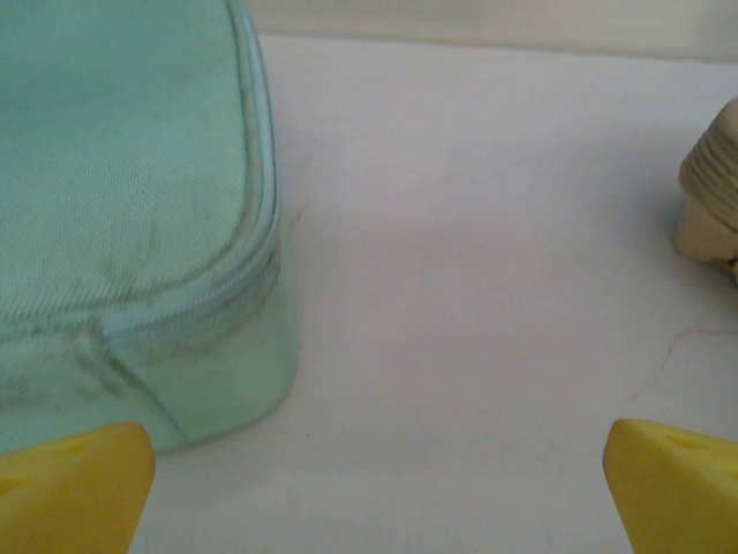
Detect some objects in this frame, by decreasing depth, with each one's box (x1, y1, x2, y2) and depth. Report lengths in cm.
- brown ridged object: [673, 98, 738, 278]; 22.8 cm
- mint green zippered case: [0, 0, 296, 450]; 12.2 cm

